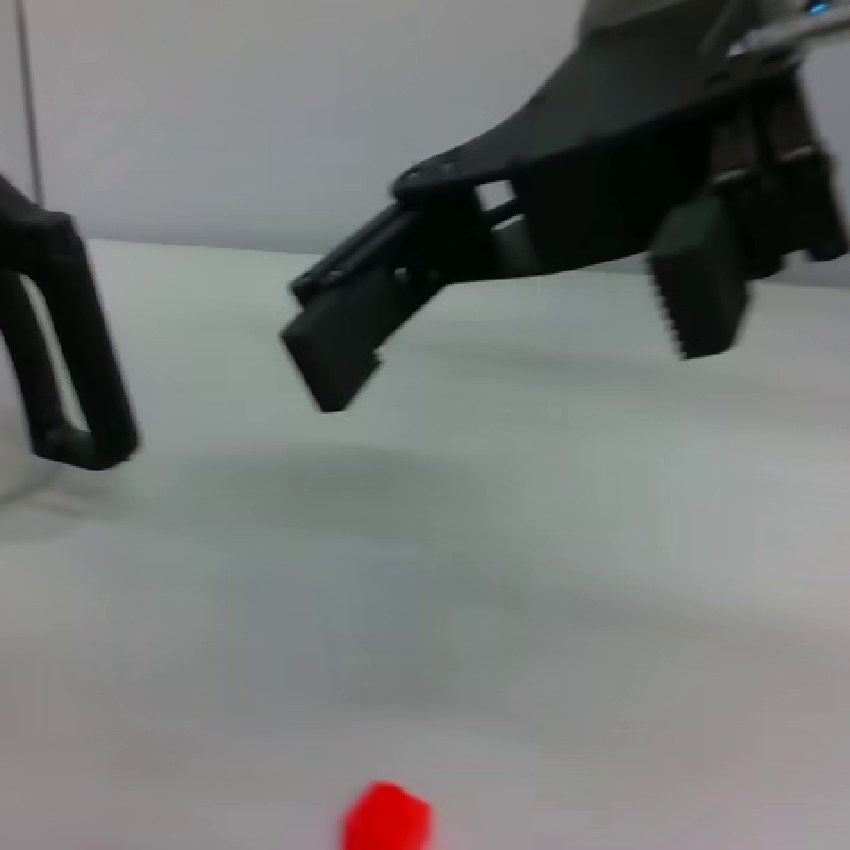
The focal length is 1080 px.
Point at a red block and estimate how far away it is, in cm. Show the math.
Location: (386, 820)
Endpoints: (345, 816), (434, 816)
Size in the image = 434 - 345 = 89 px
True size ≈ 2.1 cm
Depth = focal length · true size / size in the image = 1080 · 2.1 / 89 = 25.5 cm
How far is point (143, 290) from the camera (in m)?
0.689
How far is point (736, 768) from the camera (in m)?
0.283
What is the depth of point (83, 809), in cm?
26.7
